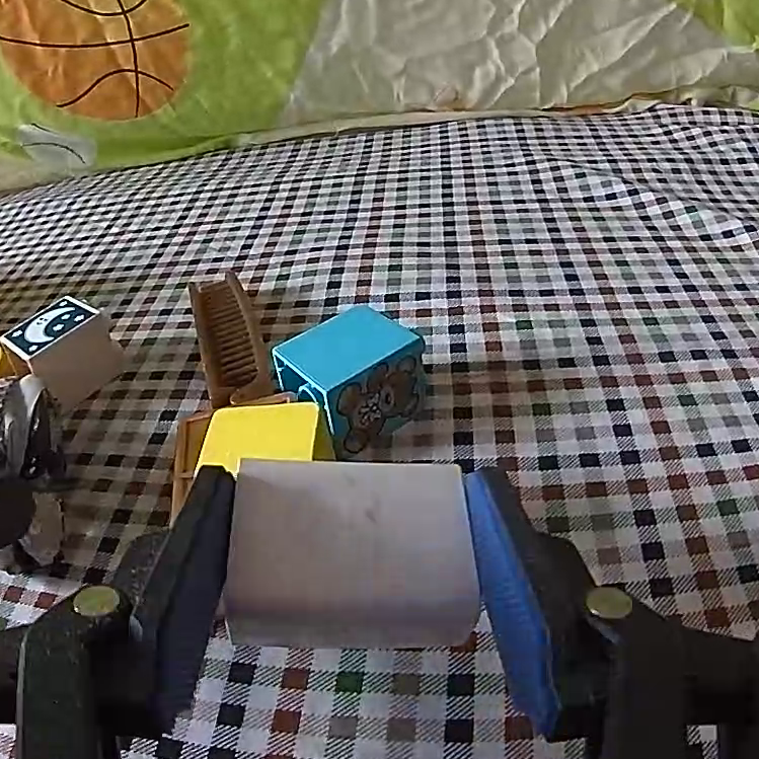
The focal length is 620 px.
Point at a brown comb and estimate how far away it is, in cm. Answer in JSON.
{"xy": [236, 357], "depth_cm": 23.1}
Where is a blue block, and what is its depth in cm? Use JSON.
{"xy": [360, 366], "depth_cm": 18.7}
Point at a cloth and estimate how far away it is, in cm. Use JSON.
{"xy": [732, 361], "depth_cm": 20.5}
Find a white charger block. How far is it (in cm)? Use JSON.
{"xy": [349, 553], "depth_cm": 10.7}
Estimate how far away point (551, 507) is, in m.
0.169
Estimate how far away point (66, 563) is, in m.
0.171
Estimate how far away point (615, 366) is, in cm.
21.4
